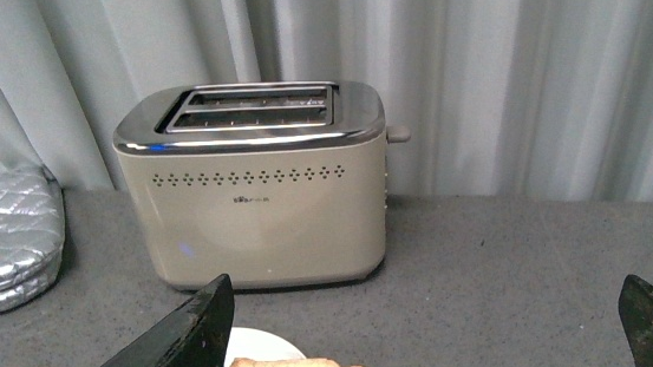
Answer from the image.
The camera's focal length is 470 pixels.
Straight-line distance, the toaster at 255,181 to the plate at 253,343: 0.150 m.
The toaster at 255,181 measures 0.241 m across.
